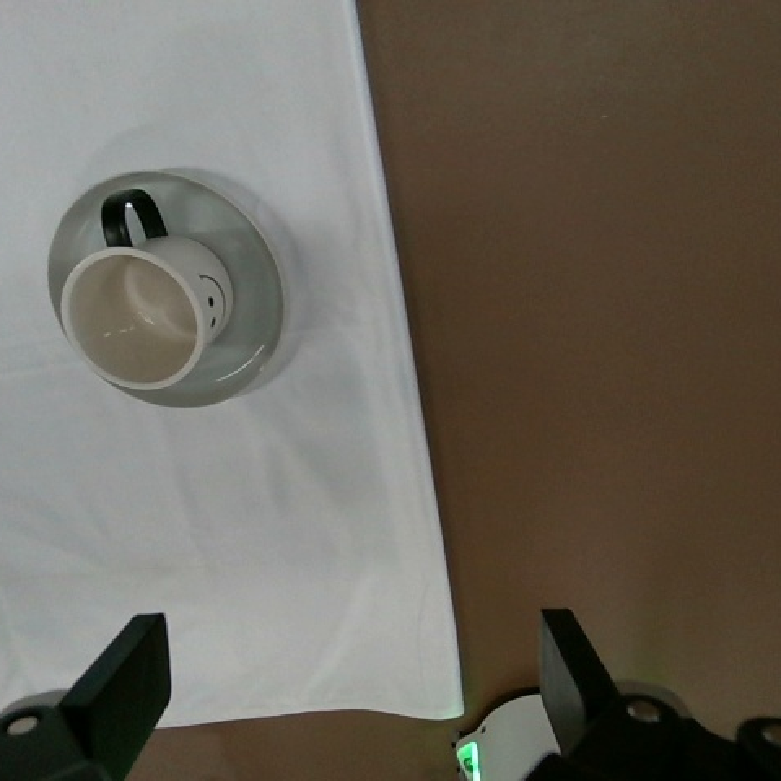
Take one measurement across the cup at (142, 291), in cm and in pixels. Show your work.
Real size ≈ 11.0 cm
Edges: (83, 357), (189, 239)
Size in pixels = √((189 - 83)² + (357 - 239)²) = 159 px
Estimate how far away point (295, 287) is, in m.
0.49
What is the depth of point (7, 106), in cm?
45.2
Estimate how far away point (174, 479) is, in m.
0.57
